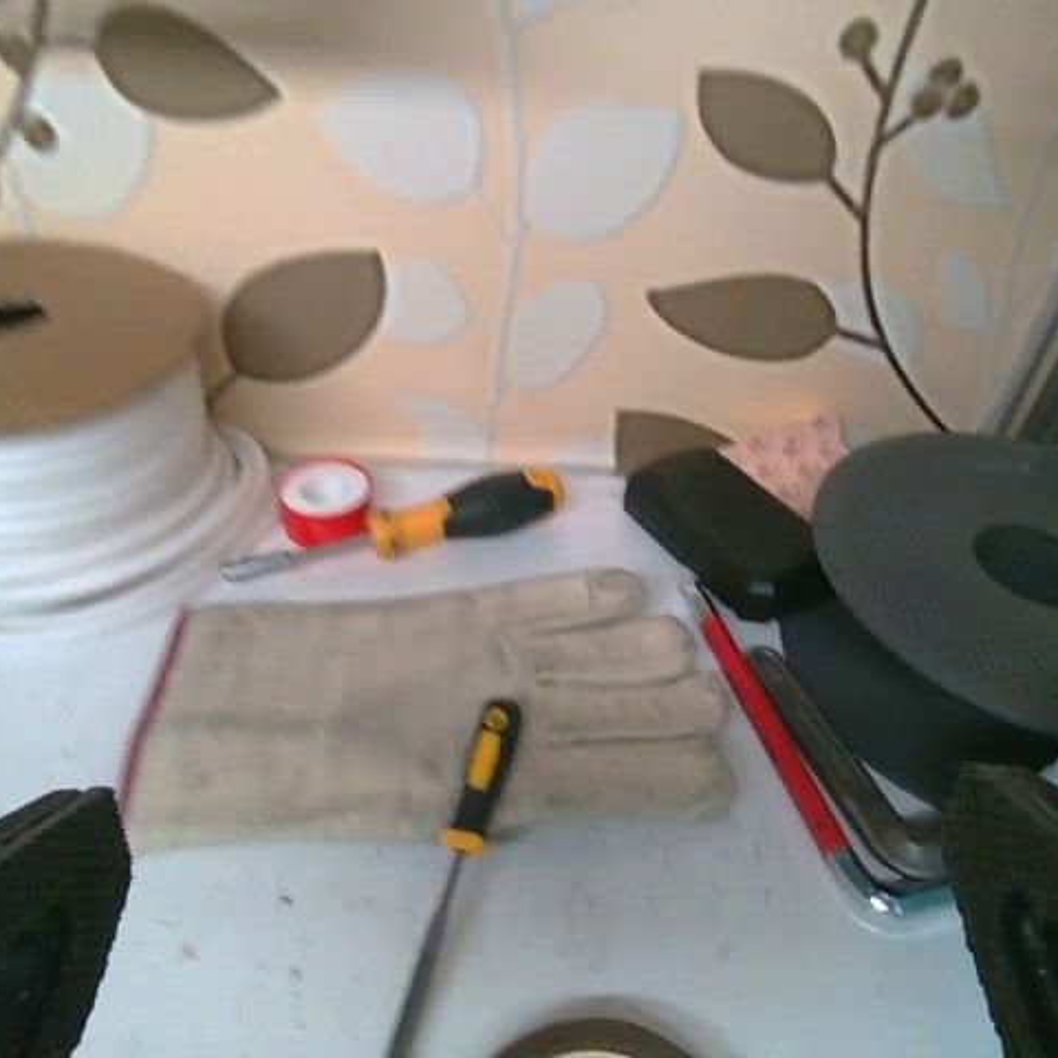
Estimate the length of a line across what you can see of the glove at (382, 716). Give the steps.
Real span ≈ 24.4 cm
Opposite edges: (134, 738), (720, 688)
Span in the image = sqrt((720 - 134)^2 + (738 - 688)^2) = 588 px
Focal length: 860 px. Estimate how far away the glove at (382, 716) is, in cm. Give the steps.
Depth = focal length * real span / span in the image = 860 * 24.4 / 588 = 35.7 cm
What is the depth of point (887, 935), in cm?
31.3
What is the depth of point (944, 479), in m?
0.414
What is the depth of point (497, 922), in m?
0.310
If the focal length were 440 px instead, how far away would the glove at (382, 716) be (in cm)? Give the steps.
Depth = focal length * real span / span in the image = 440 * 24.4 / 588 = 18.3 cm
